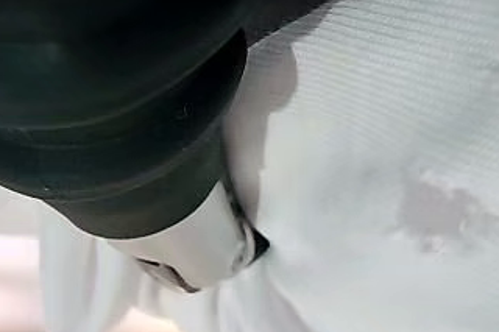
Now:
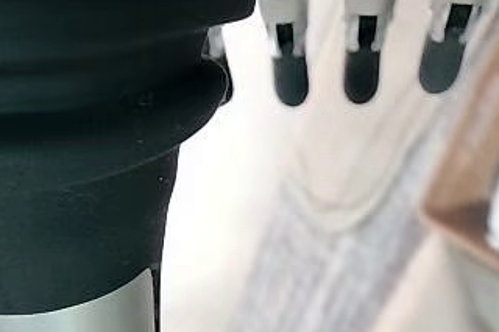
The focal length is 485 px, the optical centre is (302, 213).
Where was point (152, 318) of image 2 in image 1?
on the gripper
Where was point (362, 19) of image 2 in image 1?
moved
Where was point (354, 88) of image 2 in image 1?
moved
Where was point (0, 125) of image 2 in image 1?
on the gripper
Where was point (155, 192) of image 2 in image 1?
on the gripper
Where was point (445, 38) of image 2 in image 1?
moved
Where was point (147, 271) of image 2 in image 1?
on the gripper
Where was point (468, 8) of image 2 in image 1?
moved
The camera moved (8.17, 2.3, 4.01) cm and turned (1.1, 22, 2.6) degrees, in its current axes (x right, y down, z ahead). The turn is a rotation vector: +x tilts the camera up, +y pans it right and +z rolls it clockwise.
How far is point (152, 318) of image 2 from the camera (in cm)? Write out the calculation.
Same point in image 1: it moves with the camera, so can't triangulate
Depth ≈ 7.6 cm
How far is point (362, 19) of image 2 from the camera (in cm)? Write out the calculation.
Same point in image 1: it moved, so can't triangulate
Depth ≈ 14.7 cm
